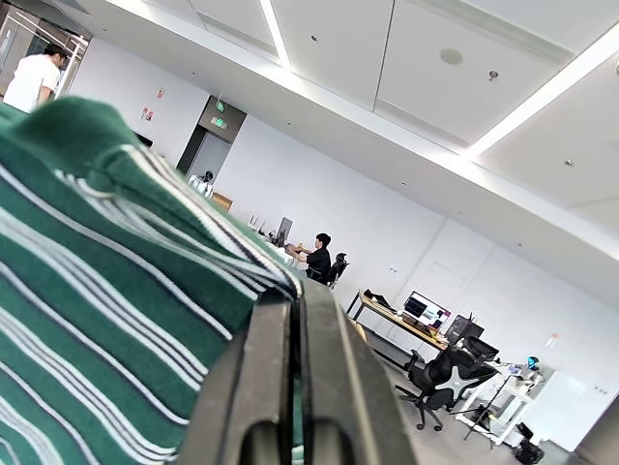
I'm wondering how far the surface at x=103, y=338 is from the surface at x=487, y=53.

2.55 m

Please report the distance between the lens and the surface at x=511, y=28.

1.68 m

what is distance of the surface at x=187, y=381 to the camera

0.10 m

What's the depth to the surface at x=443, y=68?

2.17 m

